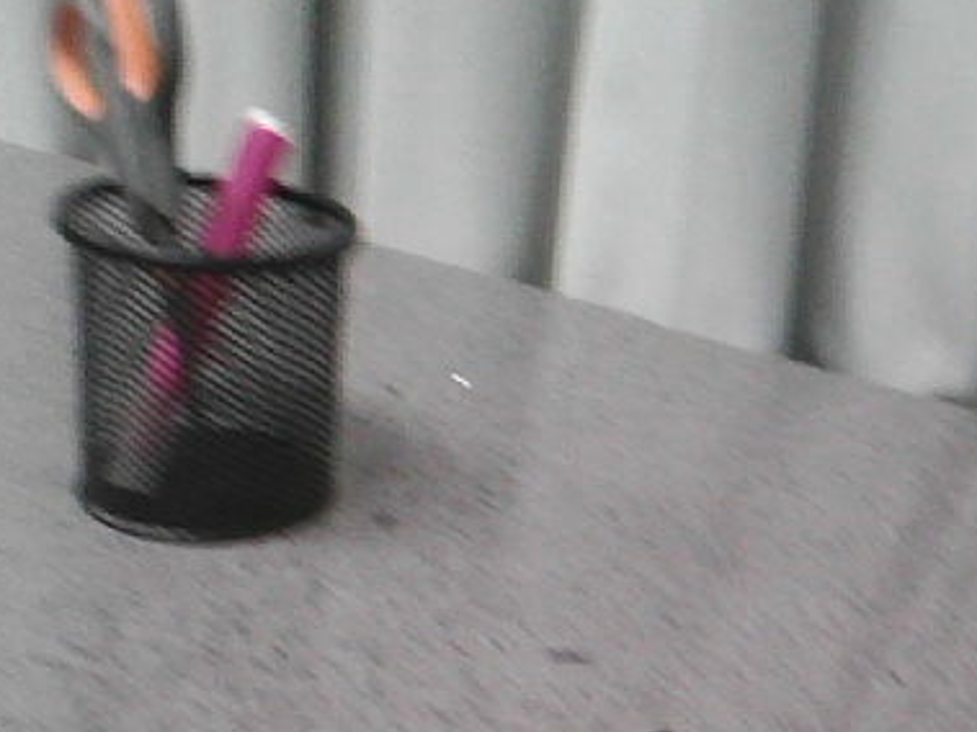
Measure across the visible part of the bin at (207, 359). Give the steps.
Actual size ≈ 12.5 cm
Edges: (206, 179), (206, 539)
Size in the image = 539 - 179 = 360 px
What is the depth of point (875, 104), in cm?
62.0
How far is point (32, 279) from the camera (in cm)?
57.0
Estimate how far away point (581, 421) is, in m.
0.533
